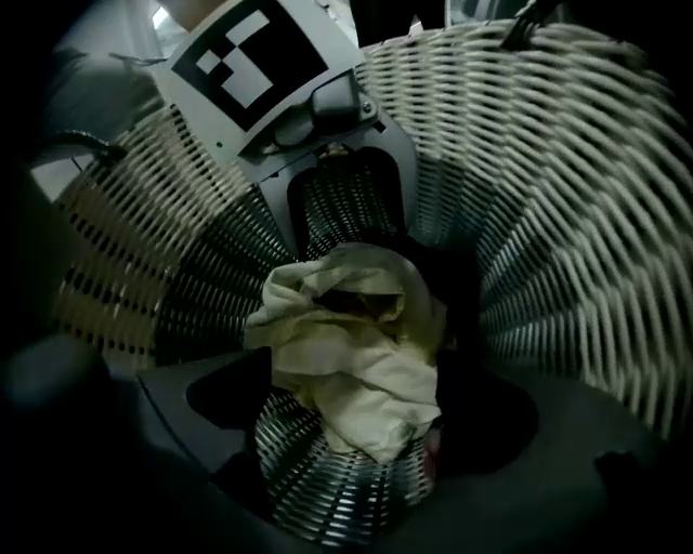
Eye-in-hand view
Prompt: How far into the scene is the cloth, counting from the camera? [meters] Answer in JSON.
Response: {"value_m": 0.18}

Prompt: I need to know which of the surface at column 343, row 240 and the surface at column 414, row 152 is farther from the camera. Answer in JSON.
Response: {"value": "surface at column 343, row 240"}

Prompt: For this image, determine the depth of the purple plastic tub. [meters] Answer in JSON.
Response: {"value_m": null}

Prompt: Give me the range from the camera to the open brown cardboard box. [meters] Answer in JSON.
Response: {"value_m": null}

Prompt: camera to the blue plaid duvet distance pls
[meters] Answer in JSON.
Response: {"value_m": null}

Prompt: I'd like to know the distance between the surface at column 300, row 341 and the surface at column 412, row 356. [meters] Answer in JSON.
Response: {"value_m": 0.15}

